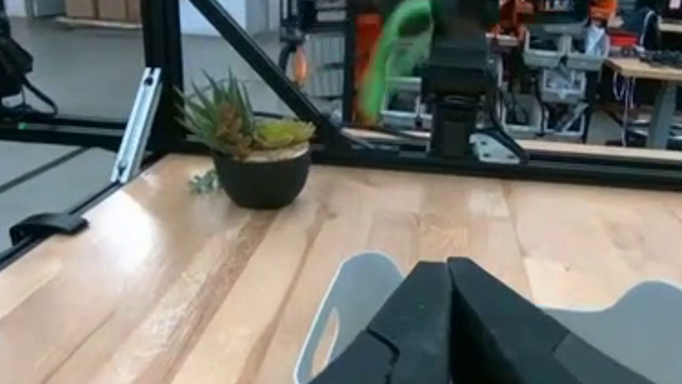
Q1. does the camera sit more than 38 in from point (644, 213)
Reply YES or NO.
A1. NO

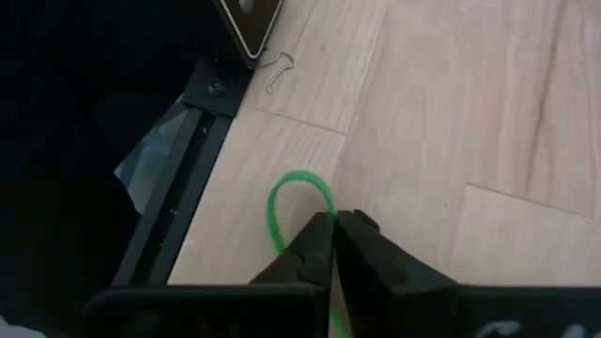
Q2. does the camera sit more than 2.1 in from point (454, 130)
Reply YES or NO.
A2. YES

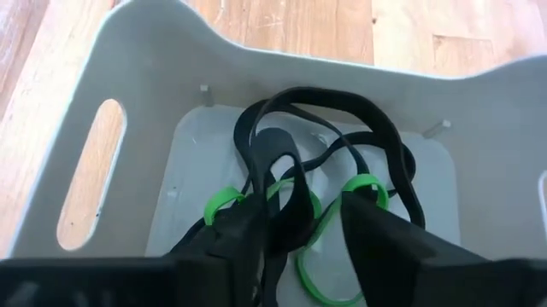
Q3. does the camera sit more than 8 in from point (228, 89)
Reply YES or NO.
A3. NO

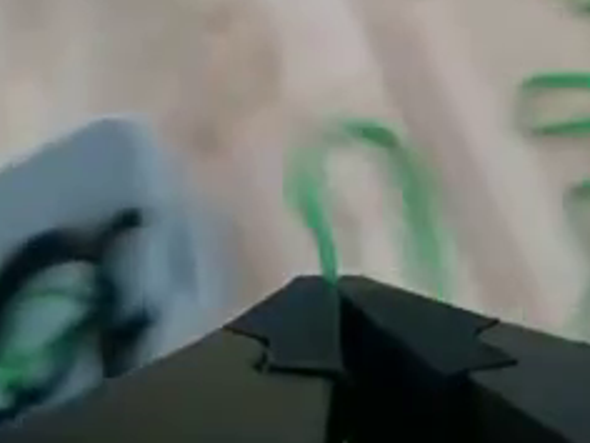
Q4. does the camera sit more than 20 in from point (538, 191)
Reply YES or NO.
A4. NO

